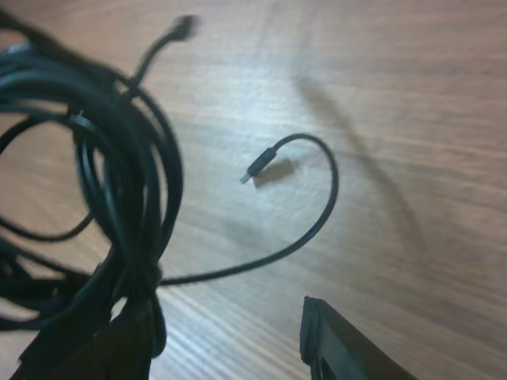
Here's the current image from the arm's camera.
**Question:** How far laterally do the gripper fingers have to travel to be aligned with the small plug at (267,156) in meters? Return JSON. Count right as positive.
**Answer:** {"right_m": 0.024}

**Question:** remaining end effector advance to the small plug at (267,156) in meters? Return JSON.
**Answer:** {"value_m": 0.159}

